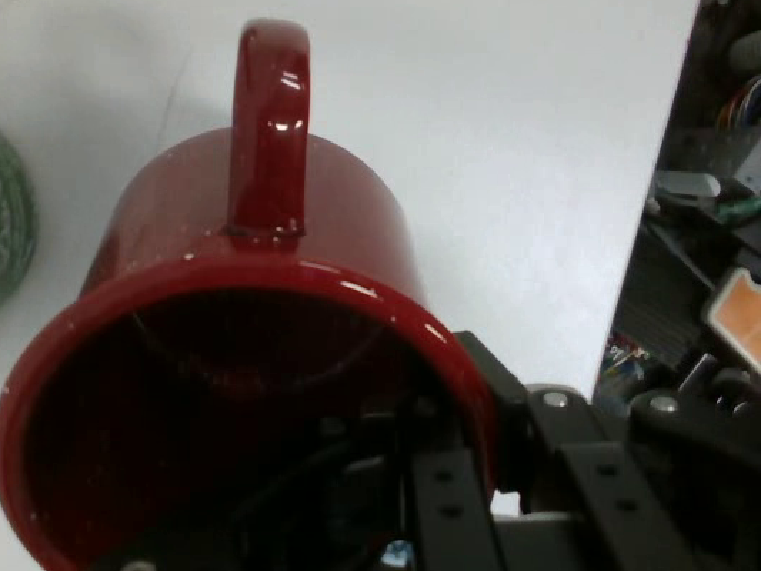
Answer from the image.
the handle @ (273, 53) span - 4 cm
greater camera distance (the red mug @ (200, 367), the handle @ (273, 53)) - the red mug
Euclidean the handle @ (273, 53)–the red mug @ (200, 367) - 12 cm
